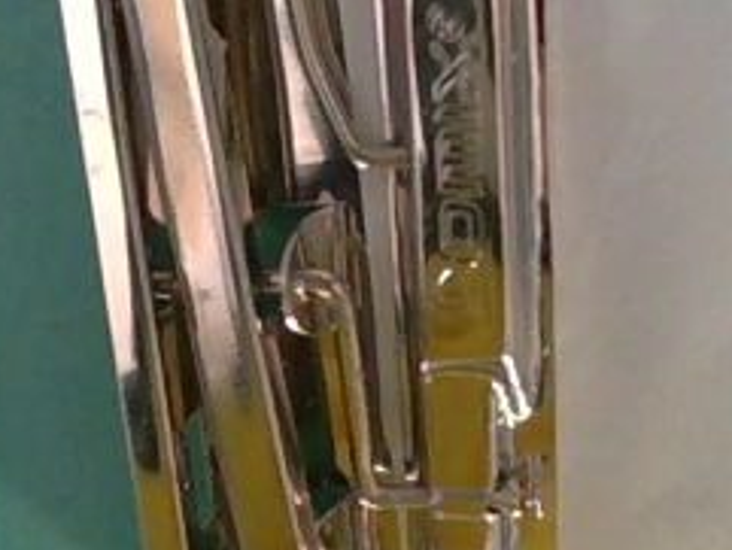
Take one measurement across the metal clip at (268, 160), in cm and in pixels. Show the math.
Physical size: about 2.8 cm
Opposite edges: (90, 165), (546, 154)
Apparent size = sqrt((546 - 90)^2 + (165 - 154)^2) = 456 px
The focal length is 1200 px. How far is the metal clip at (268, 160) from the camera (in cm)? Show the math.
Distance = focal length * physical size / apparent size = 1200 * 2.8 / 456 = 7.4 cm
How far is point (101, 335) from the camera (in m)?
0.085
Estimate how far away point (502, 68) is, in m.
0.069
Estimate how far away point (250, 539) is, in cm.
8.1
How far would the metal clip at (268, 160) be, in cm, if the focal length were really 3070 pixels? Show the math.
Distance = focal length * physical size / apparent size = 3070 * 2.8 / 456 = 18.9 cm
